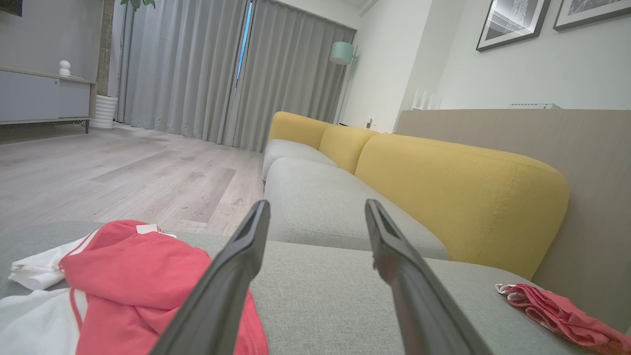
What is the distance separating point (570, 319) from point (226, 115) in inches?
146.30

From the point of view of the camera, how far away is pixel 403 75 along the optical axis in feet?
6.416

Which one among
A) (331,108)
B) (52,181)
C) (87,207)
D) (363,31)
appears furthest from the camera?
(331,108)

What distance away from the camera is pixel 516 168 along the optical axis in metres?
0.716

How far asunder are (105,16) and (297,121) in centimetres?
218.9

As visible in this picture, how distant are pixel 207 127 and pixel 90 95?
54.06 inches

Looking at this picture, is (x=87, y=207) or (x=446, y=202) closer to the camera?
(x=446, y=202)

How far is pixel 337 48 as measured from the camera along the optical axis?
2.982 m

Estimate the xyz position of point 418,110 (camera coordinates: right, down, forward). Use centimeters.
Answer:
(74.0, -56.8, 172.6)

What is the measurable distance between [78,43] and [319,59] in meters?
2.742

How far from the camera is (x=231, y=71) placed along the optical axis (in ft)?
10.792

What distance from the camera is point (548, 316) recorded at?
369mm

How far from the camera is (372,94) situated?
98.13 inches

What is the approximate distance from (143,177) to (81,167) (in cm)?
36.9

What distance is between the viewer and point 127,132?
2.714 metres

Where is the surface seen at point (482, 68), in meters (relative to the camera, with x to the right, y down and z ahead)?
(1.104, -0.797, 1.555)

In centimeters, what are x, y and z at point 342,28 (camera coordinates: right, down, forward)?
(38.3, -232.1, 343.2)

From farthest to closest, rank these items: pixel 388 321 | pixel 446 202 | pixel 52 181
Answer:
1. pixel 52 181
2. pixel 446 202
3. pixel 388 321

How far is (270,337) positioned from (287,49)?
3771 mm

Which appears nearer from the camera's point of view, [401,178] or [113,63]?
[401,178]

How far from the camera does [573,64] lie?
1047mm

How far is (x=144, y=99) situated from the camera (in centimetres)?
312.2

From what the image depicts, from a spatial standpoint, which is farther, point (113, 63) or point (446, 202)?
point (113, 63)
